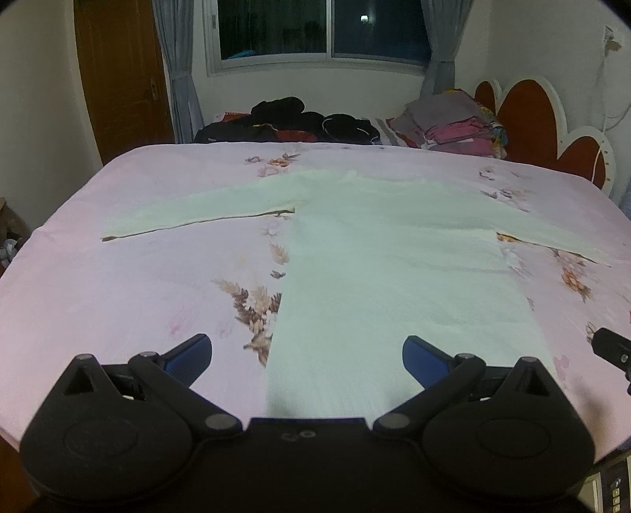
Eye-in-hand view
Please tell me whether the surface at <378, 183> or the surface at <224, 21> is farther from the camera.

surface at <224, 21>

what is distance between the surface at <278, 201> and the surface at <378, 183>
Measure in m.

0.222

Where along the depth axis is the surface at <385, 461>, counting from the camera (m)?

0.048

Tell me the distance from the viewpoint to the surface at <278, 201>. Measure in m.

0.539

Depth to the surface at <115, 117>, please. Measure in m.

1.848

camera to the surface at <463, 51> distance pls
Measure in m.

1.534

